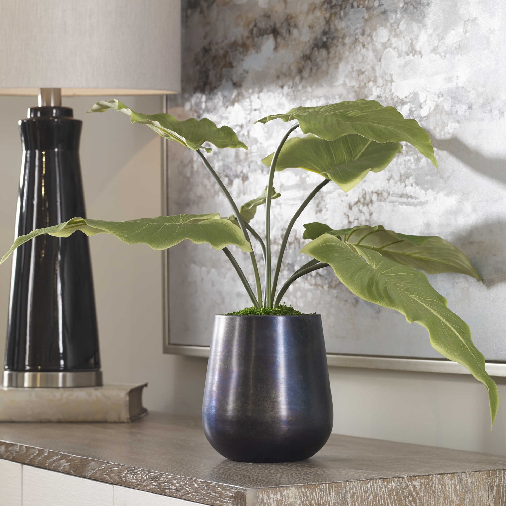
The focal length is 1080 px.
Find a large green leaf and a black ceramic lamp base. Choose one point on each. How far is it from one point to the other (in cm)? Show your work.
Large green leaf: at (404, 300), depth ≈ 127.5 cm
Black ceramic lamp base: at (51, 263), depth ≈ 184.1 cm
Offset across the image ≈ 52.4 cm
Depth offset = 184.1 - 127.5 = 56.6 cm
Distance = √(offset across the image² + depth offset²) = √(52.4² + 56.6²) = 77.1 cm
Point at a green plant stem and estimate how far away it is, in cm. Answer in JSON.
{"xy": [268, 218], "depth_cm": 145.9}
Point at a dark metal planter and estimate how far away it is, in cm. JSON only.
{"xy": [267, 388], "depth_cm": 136.3}
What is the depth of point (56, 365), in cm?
182.6
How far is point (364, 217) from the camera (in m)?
1.661
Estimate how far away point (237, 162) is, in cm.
187.4
